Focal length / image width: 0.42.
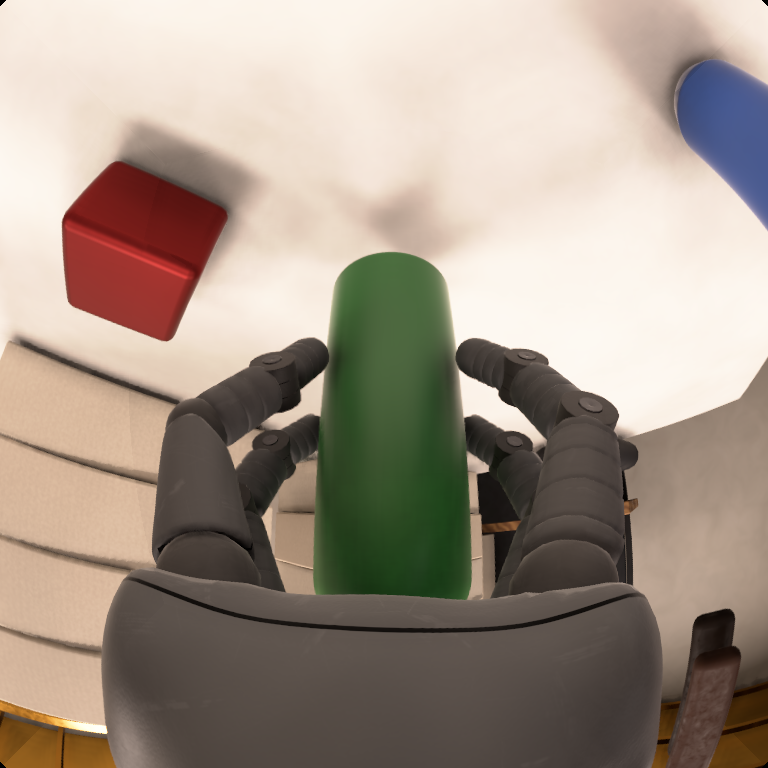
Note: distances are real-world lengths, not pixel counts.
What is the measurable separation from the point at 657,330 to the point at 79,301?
513mm

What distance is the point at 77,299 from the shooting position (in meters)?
0.14

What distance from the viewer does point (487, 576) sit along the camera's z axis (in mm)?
1121

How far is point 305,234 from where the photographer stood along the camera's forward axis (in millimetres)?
188

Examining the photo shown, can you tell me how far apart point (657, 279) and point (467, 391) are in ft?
0.88

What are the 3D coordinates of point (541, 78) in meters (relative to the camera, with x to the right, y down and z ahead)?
(0.073, -0.142, 0.090)

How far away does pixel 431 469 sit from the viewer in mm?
104

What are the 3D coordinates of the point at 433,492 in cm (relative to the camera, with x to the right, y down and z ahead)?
(1.6, 3.5, 10.1)

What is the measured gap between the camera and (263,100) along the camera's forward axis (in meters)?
0.10

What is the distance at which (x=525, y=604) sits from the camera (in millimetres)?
32

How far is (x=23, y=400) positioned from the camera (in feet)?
0.79

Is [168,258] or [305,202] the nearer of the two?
[168,258]

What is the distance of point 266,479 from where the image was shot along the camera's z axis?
0.358 ft

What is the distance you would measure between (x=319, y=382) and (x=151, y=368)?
0.23 m

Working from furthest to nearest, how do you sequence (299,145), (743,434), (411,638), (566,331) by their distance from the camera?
(743,434) > (566,331) > (299,145) > (411,638)

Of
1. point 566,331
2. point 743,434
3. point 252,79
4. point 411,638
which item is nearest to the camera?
point 411,638

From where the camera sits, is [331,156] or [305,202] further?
[305,202]

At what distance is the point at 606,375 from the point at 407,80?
41.3 centimetres

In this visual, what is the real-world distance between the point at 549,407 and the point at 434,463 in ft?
0.14

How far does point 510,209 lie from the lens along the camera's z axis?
167 mm

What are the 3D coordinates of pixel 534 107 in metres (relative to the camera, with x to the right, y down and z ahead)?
(0.073, -0.134, 0.105)

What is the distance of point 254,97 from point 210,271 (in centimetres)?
13.8

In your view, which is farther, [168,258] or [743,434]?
[743,434]
